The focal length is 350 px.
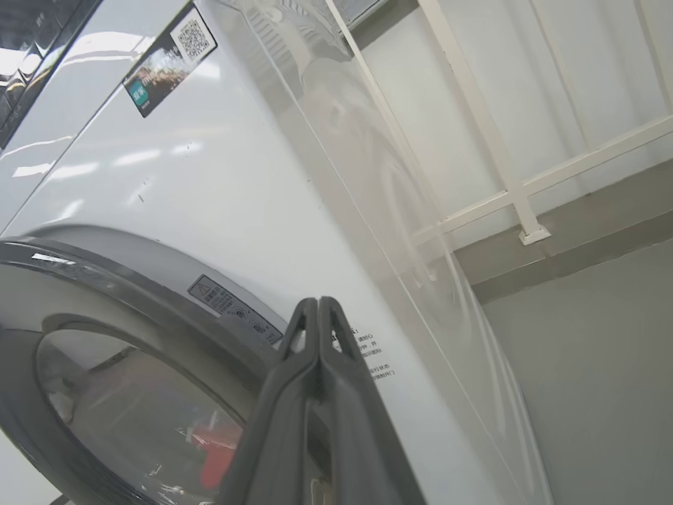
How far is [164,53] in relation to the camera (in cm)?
17.3

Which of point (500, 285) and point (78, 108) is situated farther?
point (500, 285)

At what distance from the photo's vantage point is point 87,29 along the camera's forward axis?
0.179m

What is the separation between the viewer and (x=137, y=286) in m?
0.186

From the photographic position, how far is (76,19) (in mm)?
179

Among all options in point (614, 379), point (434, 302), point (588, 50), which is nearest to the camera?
point (434, 302)

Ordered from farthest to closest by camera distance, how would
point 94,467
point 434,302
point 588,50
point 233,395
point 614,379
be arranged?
point 588,50, point 614,379, point 94,467, point 434,302, point 233,395

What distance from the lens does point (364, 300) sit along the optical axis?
0.665 feet

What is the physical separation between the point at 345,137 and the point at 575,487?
0.563 meters

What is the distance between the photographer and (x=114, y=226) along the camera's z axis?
223 mm

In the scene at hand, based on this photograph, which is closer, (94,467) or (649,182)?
(94,467)

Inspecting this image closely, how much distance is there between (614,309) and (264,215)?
0.793m

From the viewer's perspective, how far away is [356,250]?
196mm

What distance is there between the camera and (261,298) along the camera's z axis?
21.8 centimetres

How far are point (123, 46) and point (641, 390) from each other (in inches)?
30.71

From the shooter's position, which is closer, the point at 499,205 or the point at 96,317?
the point at 96,317

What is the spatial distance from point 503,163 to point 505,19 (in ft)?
0.988

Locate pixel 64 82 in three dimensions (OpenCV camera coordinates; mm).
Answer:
(-168, -106, 194)

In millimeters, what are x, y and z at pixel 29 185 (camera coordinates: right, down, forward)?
(-227, -50, 231)

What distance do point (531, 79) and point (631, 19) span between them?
0.679 ft

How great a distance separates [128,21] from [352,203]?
0.535ft

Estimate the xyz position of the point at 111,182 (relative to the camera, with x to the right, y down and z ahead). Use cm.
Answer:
(-14.7, -4.6, 21.1)

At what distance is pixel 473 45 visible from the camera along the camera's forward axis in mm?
769
